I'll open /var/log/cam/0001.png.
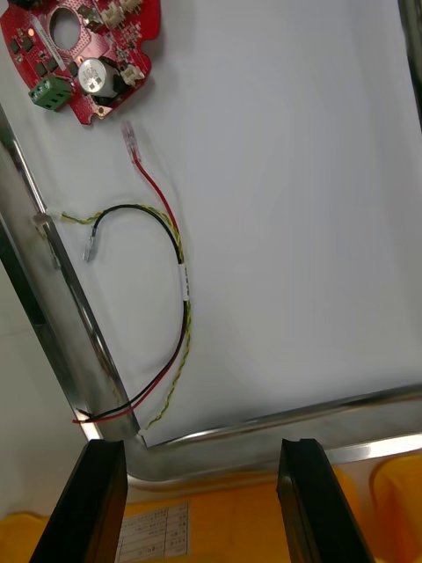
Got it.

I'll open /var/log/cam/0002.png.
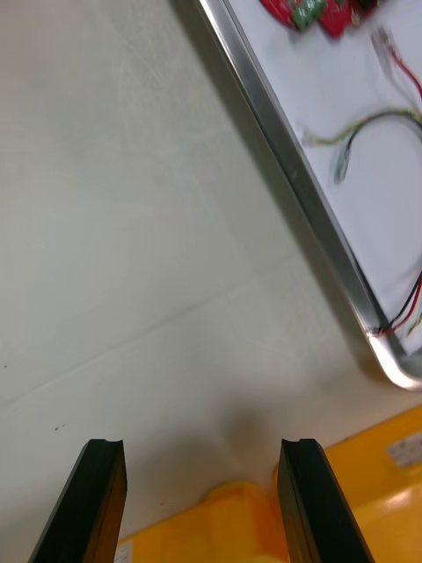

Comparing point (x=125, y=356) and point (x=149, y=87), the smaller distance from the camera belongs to point (x=149, y=87).
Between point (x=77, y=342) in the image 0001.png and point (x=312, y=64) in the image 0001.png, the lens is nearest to point (x=312, y=64) in the image 0001.png.
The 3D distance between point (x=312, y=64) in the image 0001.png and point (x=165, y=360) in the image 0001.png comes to 7.4 in.
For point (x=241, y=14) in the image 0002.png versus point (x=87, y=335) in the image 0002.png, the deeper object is point (x=87, y=335) in the image 0002.png.
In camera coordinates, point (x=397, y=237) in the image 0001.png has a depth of 7.6 in.
